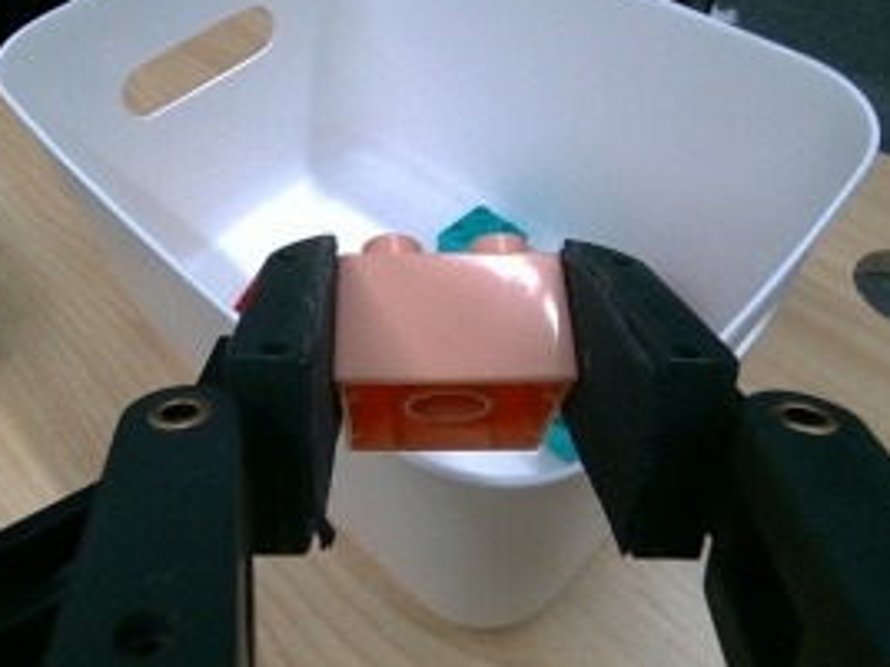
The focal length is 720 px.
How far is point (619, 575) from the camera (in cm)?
26.8
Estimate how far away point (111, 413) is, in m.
0.333
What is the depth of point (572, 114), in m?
0.303
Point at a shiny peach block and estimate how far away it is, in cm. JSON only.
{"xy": [453, 333], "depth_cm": 9.8}
